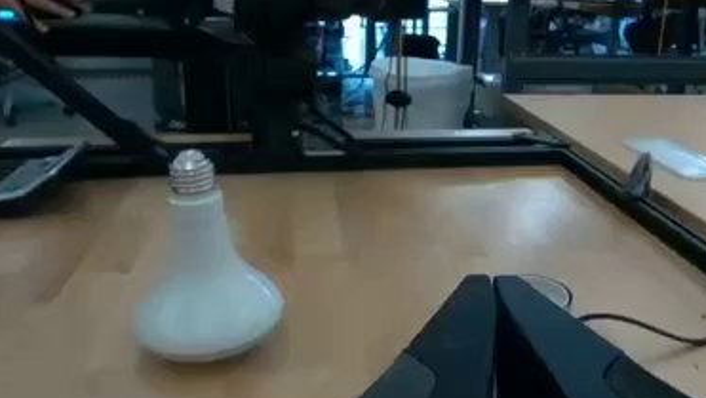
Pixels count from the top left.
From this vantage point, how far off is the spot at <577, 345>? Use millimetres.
76 millimetres
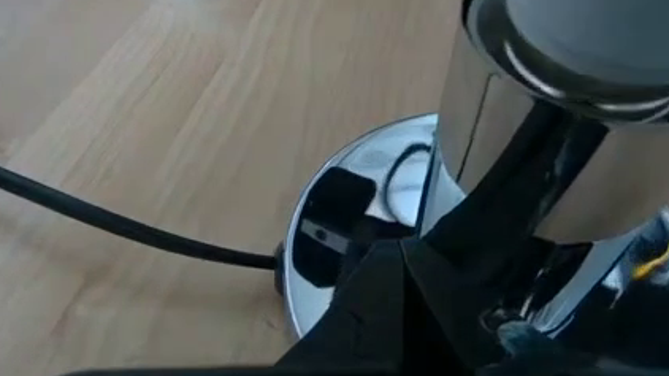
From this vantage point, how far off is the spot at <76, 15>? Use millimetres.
203 millimetres
